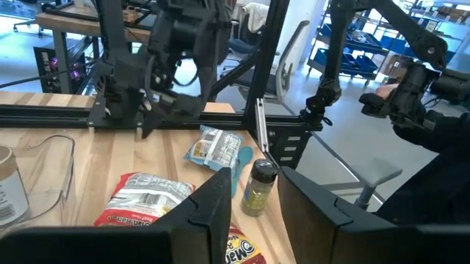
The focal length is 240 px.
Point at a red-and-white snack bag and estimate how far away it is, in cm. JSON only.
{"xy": [147, 194], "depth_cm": 38.2}
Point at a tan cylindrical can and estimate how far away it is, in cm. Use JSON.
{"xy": [13, 198], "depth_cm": 31.5}
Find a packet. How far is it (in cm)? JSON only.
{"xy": [213, 152], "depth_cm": 53.0}
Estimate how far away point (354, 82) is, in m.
5.179
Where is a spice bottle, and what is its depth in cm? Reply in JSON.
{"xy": [263, 173], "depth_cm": 39.9}
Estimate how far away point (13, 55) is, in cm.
286.4
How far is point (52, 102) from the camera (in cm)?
64.1
